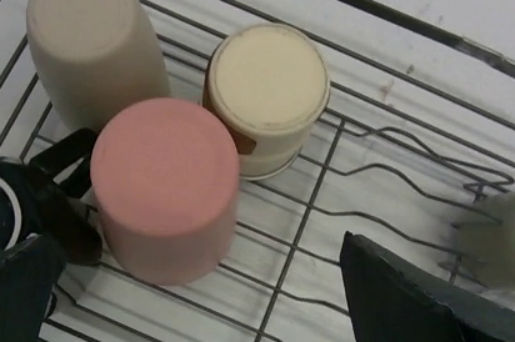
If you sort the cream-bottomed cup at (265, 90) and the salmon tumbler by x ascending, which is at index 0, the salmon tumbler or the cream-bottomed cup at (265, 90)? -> the salmon tumbler
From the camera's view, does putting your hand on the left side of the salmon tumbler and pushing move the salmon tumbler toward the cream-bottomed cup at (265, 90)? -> yes
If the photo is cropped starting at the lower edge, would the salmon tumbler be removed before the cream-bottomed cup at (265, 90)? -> yes
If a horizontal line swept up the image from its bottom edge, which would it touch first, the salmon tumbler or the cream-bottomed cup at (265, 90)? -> the salmon tumbler
